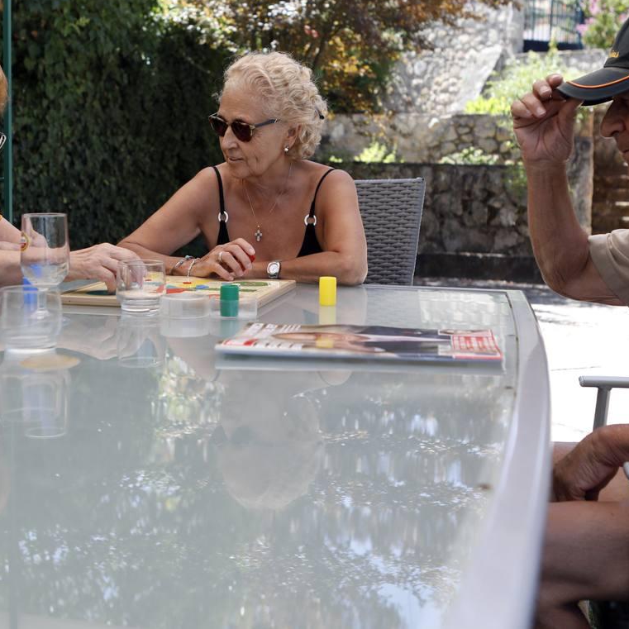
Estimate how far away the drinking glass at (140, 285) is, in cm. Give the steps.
Endpoints: (140, 259), (140, 312)
Actual span: about 12.5 cm
Span in pixels = 312 - 259 = 53 px
Focal length: about 980 px
Depth = focal length * actual span / span in pixels = 980 * 12.5 / 53 = 231.1 cm
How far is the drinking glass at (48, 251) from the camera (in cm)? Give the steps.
Endpoints: (45, 213), (45, 289)
Actual span: about 16.6 cm
Span in pixels = 289 - 213 = 76 px
Depth = focal length * actual span / span in pixels = 980 * 16.6 / 76 = 214.1 cm
